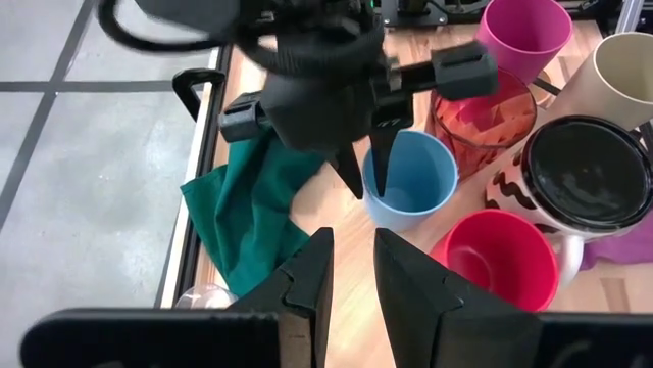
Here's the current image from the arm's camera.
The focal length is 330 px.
gripper close to the blue cup located at 422,169: should it move right or left to back off?
A. right B. left
B.
State whether the gripper appears to the left or right of the red cup located at 493,248 in the photo.
A. left B. right
A.
Moving the red cup located at 493,248 toward the blue cup located at 422,169: up or down, as seen in the picture?
A. up B. down
A.
